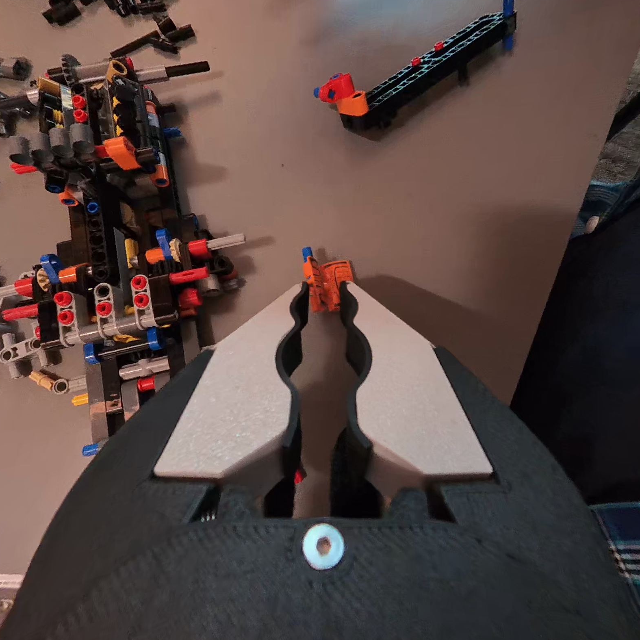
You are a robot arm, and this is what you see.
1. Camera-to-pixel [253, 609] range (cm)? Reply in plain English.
Pixel [253, 609] lies at roughly 4.3 cm from the camera.
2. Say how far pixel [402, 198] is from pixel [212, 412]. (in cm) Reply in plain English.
Straight-line distance, pixel [402, 198] to pixel [212, 412]: 15.1 cm.
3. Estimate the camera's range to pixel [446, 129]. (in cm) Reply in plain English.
The z-distance from the camera to pixel [446, 129] is 18.1 cm.
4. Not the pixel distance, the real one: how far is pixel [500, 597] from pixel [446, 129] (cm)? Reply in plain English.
From pixel [500, 597] to pixel [446, 129] it is 20.5 cm.
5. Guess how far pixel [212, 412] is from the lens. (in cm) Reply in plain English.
Pixel [212, 412] has a depth from the camera of 7.6 cm.
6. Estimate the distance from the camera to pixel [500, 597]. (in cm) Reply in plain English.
Pixel [500, 597] sits 4.4 cm from the camera.
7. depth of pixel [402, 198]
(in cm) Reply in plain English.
The picture puts pixel [402, 198] at a depth of 17.7 cm.
